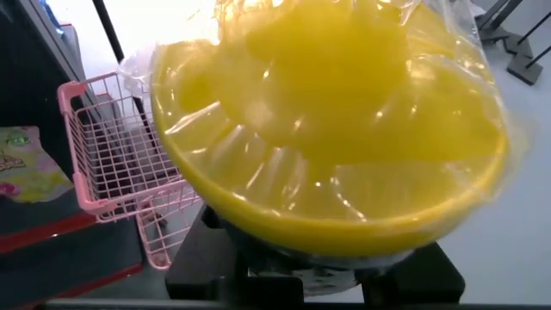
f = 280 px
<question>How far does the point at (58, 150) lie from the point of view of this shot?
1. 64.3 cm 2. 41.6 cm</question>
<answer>1</answer>
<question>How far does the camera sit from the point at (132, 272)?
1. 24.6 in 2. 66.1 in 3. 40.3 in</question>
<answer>3</answer>
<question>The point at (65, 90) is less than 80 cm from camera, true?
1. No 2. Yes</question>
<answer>2</answer>
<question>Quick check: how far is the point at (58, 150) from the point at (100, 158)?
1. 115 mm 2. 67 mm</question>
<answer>1</answer>
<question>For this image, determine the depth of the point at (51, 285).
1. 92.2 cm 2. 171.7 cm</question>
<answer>1</answer>
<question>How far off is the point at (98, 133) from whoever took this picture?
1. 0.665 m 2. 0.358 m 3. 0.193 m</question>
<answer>1</answer>
